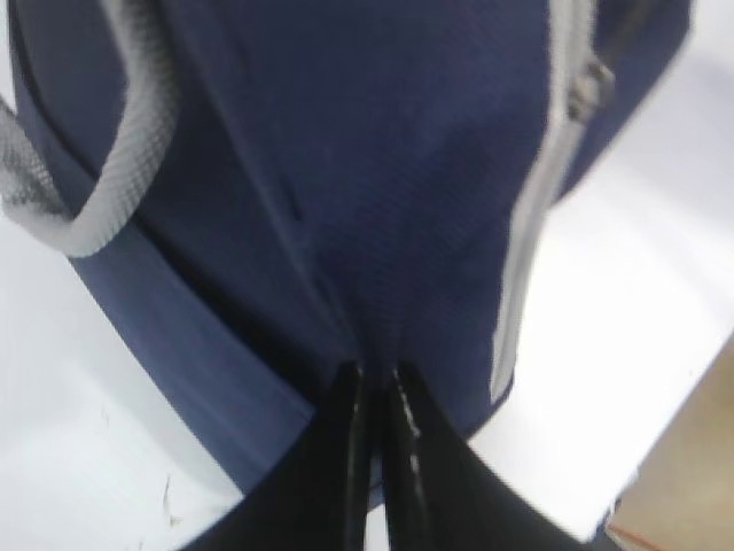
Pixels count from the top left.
How do the surface at [711, 207] and the surface at [393, 448] compare, which is closer to the camera?
surface at [393, 448]
How do the surface at [435, 424] and the surface at [697, 300] compare, which is closer to the camera?
surface at [435, 424]
How do the surface at [684, 436] and the surface at [660, 364] compare, which is closer to the camera?
surface at [660, 364]
At what distance from the camera does the surface at [94, 510] appear? (in inches) Number only.
10.2
How distant is the surface at [660, 364] from the surface at [697, 300]? (in inches) Number only.
2.1
